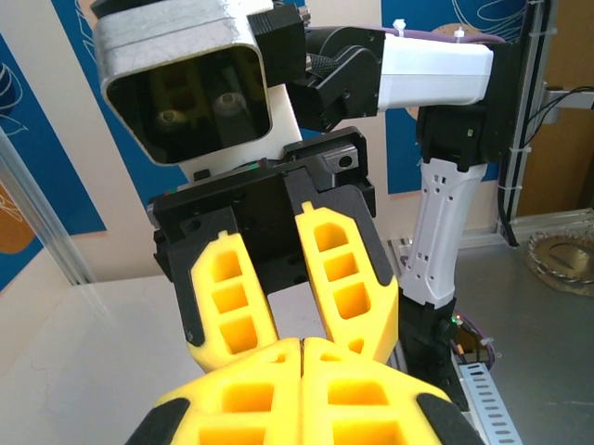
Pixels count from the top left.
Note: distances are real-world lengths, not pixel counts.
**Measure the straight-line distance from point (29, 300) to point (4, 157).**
My estimate is 309 millimeters.

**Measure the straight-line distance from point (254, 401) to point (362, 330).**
My estimate is 45 millimeters.

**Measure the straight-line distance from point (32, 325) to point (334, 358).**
My estimate is 937 millimeters.

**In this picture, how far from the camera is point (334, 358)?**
About 81 millimeters from the camera.

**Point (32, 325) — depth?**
I'd estimate 785 millimeters.

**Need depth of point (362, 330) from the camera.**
The camera is 108 millimeters from point (362, 330).

